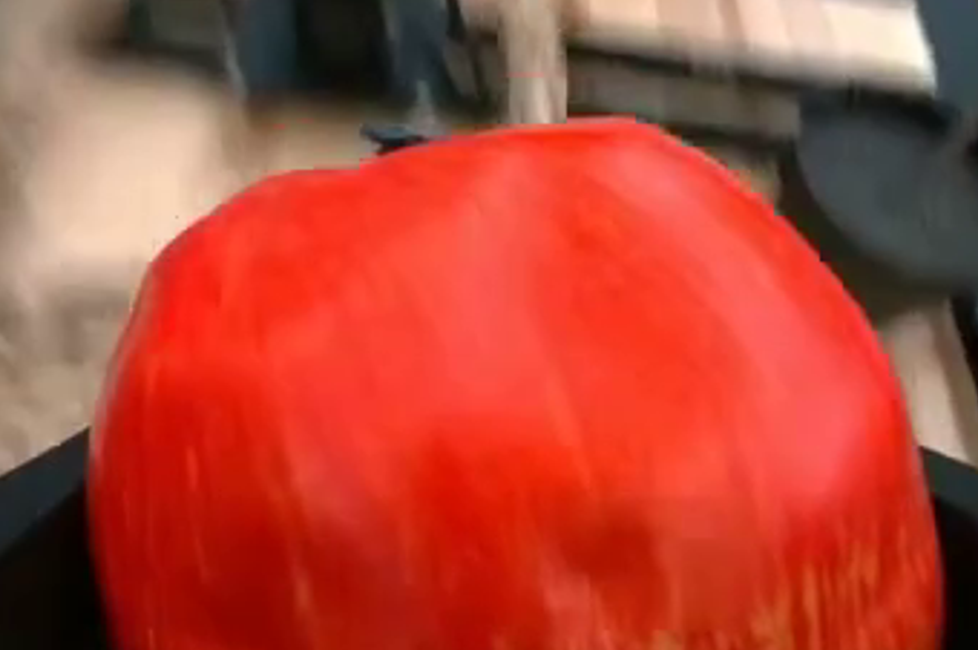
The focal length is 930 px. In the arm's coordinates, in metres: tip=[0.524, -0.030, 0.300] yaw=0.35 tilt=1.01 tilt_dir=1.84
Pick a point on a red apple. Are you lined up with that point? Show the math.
Red apple: pixel (507, 461)
Going straight down, the gripper lands at: (489, 434)
Error right in the image ≈ -0.007 m
Error up in the image ≈ -0.021 m
Image right, in the arm's axes = (cos(yaw), sin(yaw)) = (cos(0.35), sin(0.35)) = (0.939, 0.343)
Image up, in the arm's axes = (-sin(yaw), cos(yaw)) = (-0.343, 0.939)
Move = error right · image right + error up · image up = -0.007 · (0.939, 0.343) + (-0.021) · (-0.343, 0.939) = (0.001, -0.022) m
New position = tip + move = (0.524, -0.030) + (0.001, -0.022) = (0.525, -0.052) m
Length of the move = √(0.001² + (-0.022)²) = 0.022 m
Lined up (within 0.02 m)? 0.022 ≥ 0.02, so no
